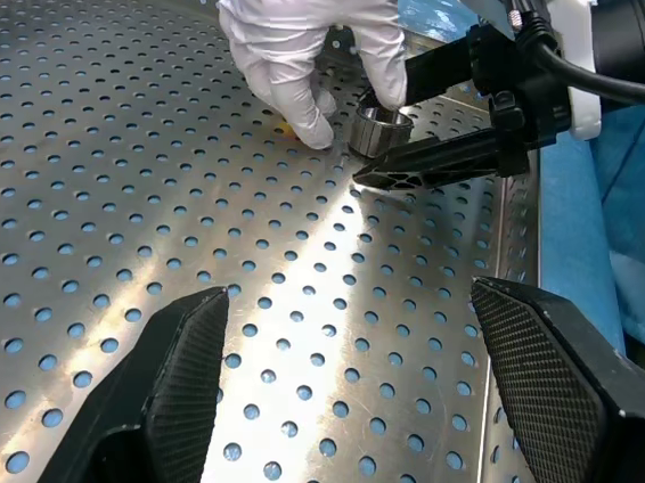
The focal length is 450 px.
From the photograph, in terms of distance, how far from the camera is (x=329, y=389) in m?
0.197

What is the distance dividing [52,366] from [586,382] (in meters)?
0.196

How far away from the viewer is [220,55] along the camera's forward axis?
0.355 meters

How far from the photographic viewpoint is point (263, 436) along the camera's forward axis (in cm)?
17.9

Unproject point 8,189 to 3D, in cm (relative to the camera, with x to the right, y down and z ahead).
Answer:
(-17.0, -2.8, 23.4)

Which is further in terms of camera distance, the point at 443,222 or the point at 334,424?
the point at 443,222

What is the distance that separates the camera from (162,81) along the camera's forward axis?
0.319 meters

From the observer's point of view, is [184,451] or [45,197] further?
[45,197]

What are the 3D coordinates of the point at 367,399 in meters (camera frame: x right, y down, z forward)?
(0.019, 0.069, 0.198)

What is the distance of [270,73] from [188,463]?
0.230 meters

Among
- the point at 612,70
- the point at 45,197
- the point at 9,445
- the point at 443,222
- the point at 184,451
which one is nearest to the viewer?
the point at 184,451

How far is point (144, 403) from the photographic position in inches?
2.41

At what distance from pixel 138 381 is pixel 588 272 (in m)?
0.273

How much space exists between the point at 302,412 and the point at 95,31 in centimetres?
33.1

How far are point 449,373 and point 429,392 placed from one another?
0.051ft

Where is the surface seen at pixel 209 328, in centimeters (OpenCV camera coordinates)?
(-2.3, 1.8, 8.9)

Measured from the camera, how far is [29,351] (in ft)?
0.608

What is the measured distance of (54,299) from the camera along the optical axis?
20.1 centimetres

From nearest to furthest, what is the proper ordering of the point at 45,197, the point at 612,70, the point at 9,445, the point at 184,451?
the point at 184,451, the point at 9,445, the point at 612,70, the point at 45,197

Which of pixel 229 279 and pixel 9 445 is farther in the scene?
pixel 229 279

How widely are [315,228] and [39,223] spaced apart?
144 millimetres

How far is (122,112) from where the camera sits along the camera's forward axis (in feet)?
0.946

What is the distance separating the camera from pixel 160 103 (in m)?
0.305
